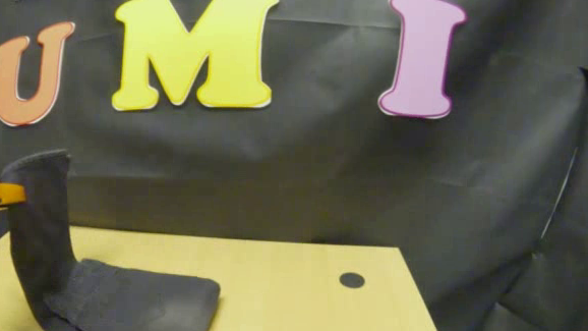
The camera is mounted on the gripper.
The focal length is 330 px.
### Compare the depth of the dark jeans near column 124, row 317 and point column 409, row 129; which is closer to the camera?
The dark jeans near column 124, row 317.

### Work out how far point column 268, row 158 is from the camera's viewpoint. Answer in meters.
Approximately 0.680 m.

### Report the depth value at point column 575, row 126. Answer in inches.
Approximately 22.6 in.

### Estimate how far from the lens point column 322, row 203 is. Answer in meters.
Approximately 0.702 m.

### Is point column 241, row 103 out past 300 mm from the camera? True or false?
True.

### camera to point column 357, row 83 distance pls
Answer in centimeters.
Approximately 61.9 cm.

